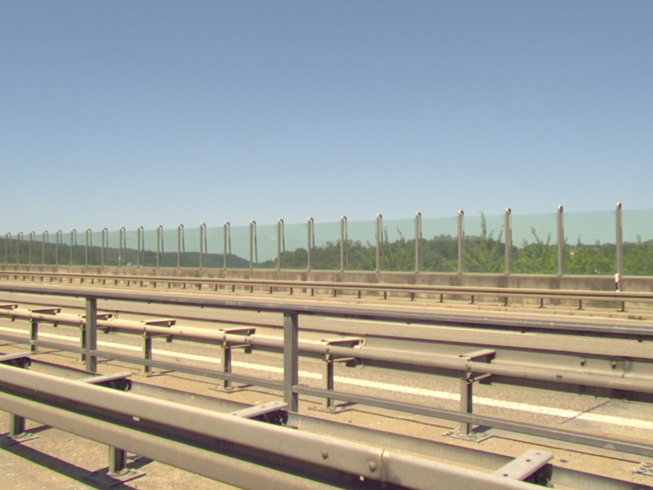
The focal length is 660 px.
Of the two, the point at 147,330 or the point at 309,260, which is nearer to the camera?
the point at 147,330

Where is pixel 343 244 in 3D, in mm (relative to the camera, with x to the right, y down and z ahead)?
(765, -32, 30177)

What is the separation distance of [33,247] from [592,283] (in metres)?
40.8

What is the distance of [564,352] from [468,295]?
43.9ft

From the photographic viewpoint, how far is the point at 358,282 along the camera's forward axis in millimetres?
29365

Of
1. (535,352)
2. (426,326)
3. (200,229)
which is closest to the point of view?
(535,352)

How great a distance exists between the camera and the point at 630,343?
13.0 metres

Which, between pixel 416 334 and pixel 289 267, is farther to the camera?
pixel 289 267

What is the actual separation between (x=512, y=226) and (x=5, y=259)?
42.0 metres

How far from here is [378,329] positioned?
15279mm

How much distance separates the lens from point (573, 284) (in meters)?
23.4

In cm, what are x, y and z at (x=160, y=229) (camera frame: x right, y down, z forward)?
(-993, -89, 3917)

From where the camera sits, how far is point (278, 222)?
107 feet

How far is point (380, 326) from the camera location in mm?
16264

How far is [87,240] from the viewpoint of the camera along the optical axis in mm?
44189

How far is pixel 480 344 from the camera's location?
1234cm

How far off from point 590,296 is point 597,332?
6.83m

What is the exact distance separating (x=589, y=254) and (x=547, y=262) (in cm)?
196

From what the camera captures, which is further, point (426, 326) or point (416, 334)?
point (426, 326)

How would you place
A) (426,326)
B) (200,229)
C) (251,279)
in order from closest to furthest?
(426,326), (251,279), (200,229)

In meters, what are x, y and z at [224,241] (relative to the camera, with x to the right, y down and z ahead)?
(-5.48, -0.19, 35.12)

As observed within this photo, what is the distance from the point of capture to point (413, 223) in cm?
2761

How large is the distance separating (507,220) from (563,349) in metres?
14.0
